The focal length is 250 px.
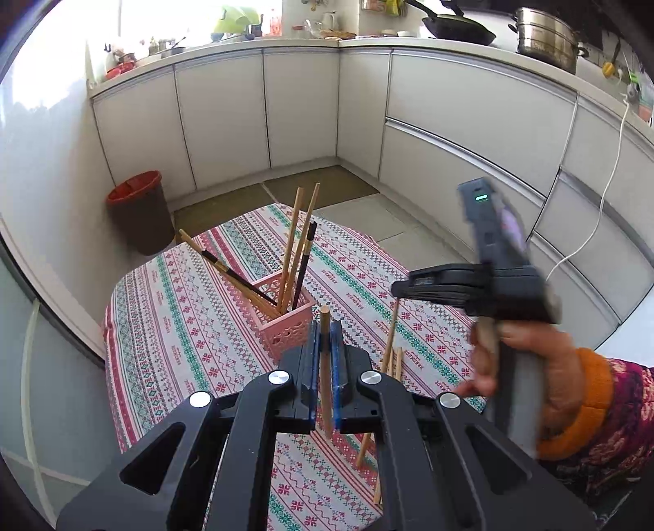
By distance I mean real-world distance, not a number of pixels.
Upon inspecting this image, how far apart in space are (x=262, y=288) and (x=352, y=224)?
0.748 m

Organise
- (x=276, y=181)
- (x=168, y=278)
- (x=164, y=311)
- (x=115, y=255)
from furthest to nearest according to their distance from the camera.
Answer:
(x=276, y=181) > (x=115, y=255) > (x=168, y=278) > (x=164, y=311)

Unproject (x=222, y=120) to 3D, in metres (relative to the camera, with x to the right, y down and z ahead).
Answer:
(-0.483, -0.674, 0.943)

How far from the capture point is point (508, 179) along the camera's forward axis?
0.578m

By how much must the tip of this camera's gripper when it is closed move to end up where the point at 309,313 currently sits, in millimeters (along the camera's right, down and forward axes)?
(-23, 25, 187)

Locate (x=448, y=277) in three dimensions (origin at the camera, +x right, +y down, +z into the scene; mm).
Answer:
(84, 8, 162)

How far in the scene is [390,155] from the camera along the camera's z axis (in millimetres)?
1014

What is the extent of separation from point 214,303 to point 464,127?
0.859 metres

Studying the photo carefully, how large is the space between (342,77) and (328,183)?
1.962 feet

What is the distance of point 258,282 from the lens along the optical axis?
334 mm

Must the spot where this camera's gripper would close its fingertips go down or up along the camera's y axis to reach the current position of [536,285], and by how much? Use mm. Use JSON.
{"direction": "up", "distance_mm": 24}

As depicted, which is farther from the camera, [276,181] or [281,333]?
[276,181]

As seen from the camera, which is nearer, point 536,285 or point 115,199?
point 536,285

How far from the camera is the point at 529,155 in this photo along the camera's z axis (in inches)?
18.76

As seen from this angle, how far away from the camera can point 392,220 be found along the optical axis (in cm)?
107.1

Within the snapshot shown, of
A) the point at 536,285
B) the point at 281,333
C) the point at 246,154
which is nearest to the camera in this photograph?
the point at 536,285

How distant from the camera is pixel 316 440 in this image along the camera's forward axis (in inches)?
10.71

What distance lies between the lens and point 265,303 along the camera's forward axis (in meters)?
0.332

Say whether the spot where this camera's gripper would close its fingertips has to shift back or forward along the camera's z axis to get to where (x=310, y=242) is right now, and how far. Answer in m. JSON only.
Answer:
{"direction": "forward", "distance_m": 0.154}

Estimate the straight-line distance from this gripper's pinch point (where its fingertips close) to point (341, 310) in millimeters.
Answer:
296

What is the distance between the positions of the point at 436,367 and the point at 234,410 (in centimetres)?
35.8

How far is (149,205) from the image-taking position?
0.779 meters

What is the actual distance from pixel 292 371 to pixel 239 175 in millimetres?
1297

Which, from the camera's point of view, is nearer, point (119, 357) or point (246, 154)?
point (119, 357)

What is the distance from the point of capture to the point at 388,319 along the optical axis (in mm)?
409

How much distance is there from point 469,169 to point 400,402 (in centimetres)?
86.0

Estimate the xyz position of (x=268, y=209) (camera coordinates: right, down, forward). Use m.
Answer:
(-0.149, -0.146, 0.622)
